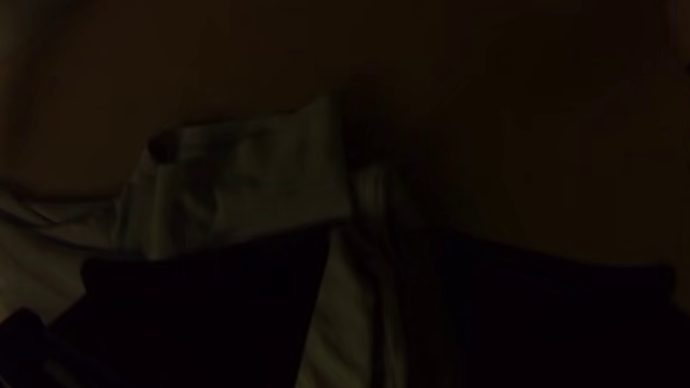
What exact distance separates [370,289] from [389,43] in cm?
14.8

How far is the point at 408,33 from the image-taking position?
18.4cm

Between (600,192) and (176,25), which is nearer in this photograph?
(600,192)

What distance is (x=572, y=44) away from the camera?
171 mm

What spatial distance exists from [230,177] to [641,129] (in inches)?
11.63

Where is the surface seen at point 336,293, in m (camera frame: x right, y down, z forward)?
(-0.004, 0.036, 0.114)

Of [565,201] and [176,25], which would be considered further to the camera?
[176,25]

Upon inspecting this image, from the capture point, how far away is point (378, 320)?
11.4 cm

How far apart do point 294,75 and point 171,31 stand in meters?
0.118

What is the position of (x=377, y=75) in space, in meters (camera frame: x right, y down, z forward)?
(0.019, -0.071, 0.187)

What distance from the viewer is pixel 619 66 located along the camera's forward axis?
0.166 meters

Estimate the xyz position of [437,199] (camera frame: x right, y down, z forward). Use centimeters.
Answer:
(5.3, 0.4, 18.4)

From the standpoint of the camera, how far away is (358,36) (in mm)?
188

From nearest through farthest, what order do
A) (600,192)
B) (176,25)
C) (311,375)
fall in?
1. (311,375)
2. (600,192)
3. (176,25)

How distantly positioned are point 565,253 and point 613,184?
62 mm

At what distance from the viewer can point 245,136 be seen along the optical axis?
0.193 meters

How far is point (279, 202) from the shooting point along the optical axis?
0.570 feet

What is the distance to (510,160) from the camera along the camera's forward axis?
7.03 inches

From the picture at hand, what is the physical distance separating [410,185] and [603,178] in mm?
139

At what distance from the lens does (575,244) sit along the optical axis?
174mm

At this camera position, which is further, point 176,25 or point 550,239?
point 176,25

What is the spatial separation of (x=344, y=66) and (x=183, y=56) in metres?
0.123

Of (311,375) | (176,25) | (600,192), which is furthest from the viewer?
(176,25)
